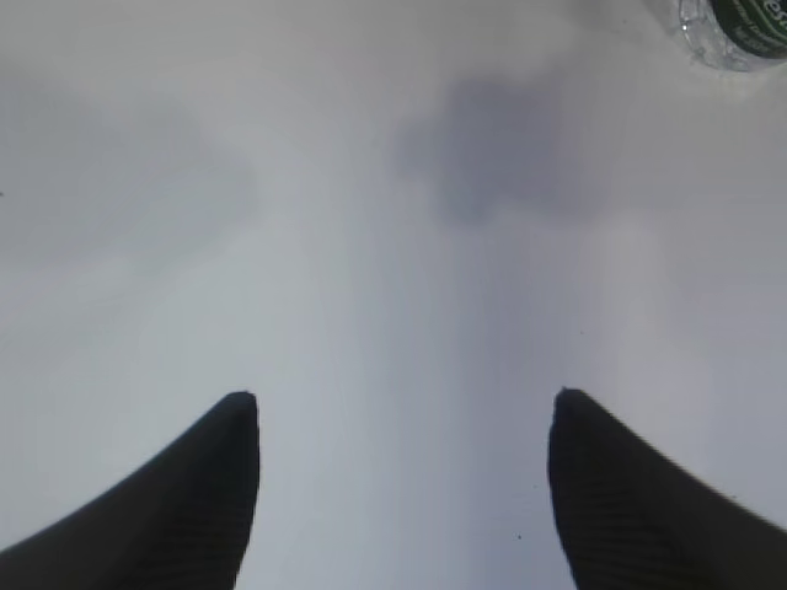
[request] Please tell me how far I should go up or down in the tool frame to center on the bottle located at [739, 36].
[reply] Up by 2.9 inches
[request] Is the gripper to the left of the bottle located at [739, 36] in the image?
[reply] Yes
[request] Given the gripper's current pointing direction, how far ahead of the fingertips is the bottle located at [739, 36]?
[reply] ~6.7 inches
